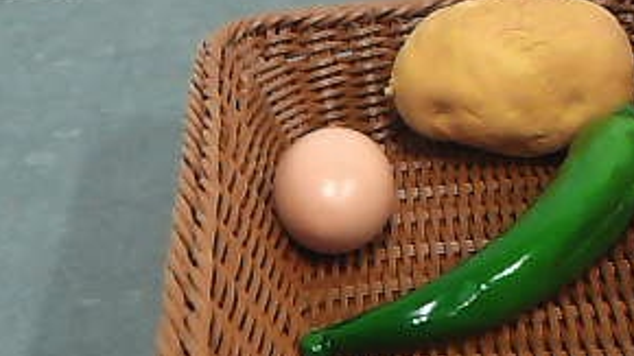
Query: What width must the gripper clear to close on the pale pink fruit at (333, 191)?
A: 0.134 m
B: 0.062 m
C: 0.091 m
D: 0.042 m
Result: D
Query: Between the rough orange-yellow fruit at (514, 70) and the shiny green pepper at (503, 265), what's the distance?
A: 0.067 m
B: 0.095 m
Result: B
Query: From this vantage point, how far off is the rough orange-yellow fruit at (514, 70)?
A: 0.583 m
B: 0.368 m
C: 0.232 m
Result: B
